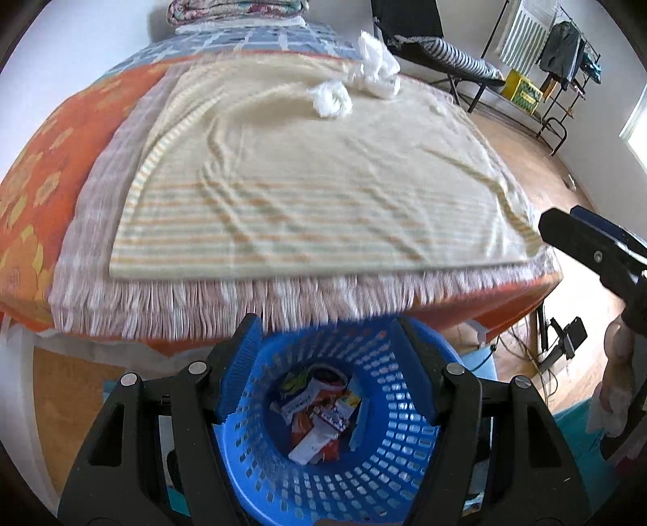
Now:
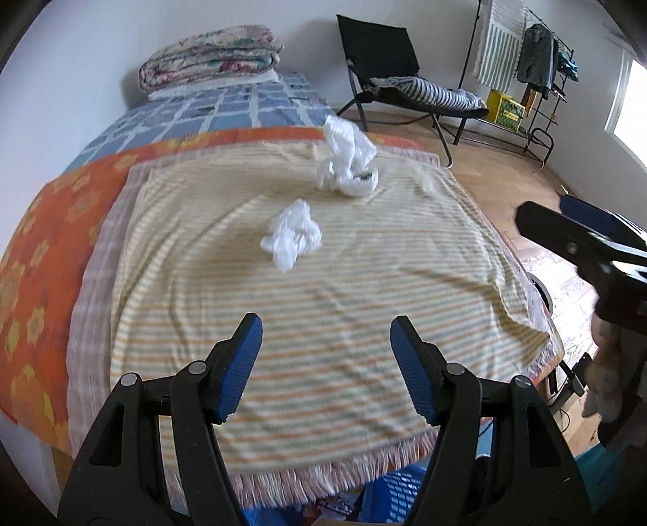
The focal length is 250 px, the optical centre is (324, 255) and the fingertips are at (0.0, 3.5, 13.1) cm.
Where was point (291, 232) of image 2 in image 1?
[329, 93]
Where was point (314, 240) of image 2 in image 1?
[346, 106]
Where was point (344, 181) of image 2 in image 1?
[372, 79]
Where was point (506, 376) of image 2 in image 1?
[514, 257]
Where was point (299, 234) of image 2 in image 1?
[335, 97]
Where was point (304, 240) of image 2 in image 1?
[338, 103]
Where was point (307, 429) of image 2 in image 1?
[335, 234]
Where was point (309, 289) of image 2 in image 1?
[341, 135]
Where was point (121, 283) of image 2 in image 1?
[161, 126]
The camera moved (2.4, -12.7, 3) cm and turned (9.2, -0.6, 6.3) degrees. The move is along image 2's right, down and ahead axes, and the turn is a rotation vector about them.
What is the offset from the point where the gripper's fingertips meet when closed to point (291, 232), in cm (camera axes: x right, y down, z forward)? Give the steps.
In image 1: (329, 93)
Lens distortion: too large to triangulate
Depth ≈ 25.2 cm
Right of the camera = (x − centre x) × depth / focal length = (291 − 324) × 25.2 / 250 = -3.3 cm
Down from the camera = (y − centre y) × depth / focal length = (232 − 255) × 25.2 / 250 = -2.3 cm
From the fingertips = (right, down, depth) − fingertips = (-3.3, -2.3, 25.2) − (0.0, 3.5, 13.1) = (-3.3, -5.8, 12.1) cm
Is that point where the fingertips would close? no
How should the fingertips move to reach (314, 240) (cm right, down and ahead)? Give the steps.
In image 1: (346, 106)
Lens distortion: too large to triangulate
Depth ≈ 27.0 cm
Right of the camera = (x − centre x) × depth / focal length = (314 − 324) × 27.0 / 250 = -1.1 cm
Down from the camera = (y − centre y) × depth / focal length = (240 − 255) × 27.0 / 250 = -1.6 cm
From the fingertips = (right, down, depth) − fingertips = (-1.1, -1.6, 27.0) − (0.0, 3.5, 13.1) = (-1.1, -5.1, 13.9) cm
Is that point where the fingertips would close? no
